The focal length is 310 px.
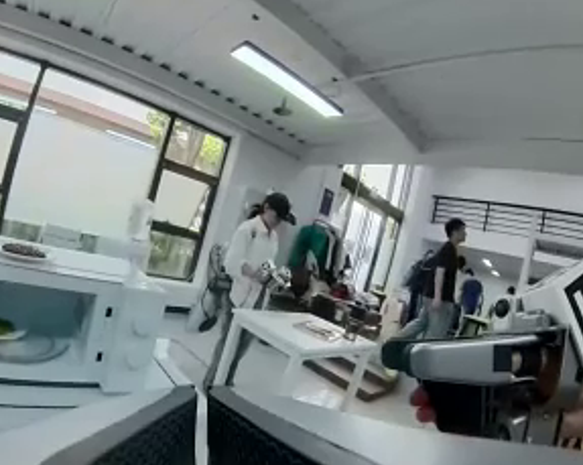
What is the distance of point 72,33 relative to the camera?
7.731 ft

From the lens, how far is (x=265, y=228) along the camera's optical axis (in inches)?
85.89

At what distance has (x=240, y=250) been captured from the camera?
208.1 centimetres

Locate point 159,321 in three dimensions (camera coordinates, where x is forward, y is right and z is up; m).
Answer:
(0.587, -0.270, -0.192)

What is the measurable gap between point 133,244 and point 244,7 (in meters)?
2.483

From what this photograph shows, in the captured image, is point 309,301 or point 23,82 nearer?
point 23,82

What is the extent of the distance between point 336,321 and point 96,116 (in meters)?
4.197

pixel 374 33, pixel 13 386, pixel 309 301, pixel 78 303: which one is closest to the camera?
pixel 13 386

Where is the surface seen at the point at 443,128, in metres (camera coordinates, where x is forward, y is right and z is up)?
(3.398, 1.741, 1.137)

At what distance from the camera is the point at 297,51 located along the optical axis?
2.593m

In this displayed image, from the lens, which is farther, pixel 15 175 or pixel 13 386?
pixel 15 175

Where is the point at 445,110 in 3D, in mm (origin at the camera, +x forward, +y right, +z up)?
(3028, 1599, 1205)

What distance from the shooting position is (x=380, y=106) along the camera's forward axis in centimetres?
294.2

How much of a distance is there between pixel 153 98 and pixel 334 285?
12.950ft

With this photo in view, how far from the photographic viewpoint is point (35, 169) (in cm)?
258.1

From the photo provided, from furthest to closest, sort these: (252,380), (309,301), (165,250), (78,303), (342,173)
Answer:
1. (342,173)
2. (309,301)
3. (165,250)
4. (252,380)
5. (78,303)

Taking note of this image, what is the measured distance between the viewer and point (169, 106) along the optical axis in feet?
11.513

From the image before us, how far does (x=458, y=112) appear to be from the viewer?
2.988m

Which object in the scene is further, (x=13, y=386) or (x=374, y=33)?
(x=374, y=33)

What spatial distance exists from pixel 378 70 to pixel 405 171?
452.5 centimetres

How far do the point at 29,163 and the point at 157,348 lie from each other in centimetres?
315.0

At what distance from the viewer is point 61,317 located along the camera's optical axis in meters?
0.615

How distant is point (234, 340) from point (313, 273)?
3.208 meters
